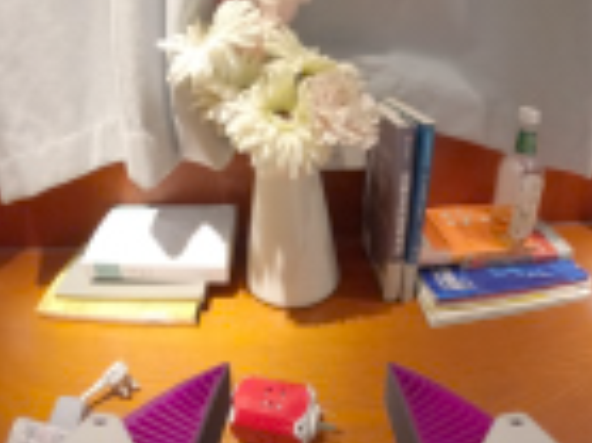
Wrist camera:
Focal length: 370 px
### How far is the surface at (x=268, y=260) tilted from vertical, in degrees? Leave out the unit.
14

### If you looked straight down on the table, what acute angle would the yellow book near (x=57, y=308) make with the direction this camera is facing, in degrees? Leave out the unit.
88

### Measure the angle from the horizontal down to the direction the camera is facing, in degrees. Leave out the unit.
28

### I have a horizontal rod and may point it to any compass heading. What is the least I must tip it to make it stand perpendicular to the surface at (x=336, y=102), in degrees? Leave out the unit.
40

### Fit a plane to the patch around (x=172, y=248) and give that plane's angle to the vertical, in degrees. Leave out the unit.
81

